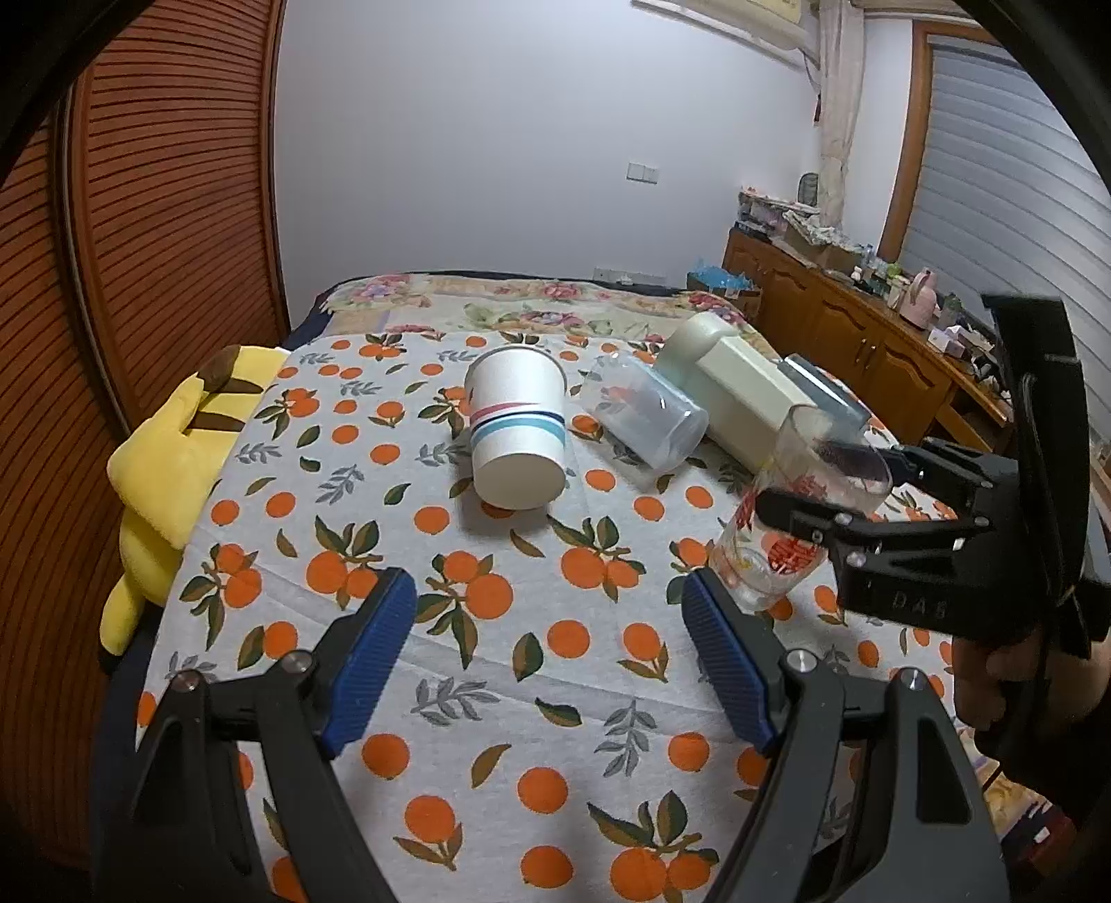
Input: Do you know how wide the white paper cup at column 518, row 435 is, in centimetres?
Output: 5.7 cm
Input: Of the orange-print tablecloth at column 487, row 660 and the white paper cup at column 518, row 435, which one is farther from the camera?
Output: the white paper cup
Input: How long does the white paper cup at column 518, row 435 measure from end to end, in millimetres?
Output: 106 mm
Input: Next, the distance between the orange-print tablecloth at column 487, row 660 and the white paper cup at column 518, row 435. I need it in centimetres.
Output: 11.5 cm
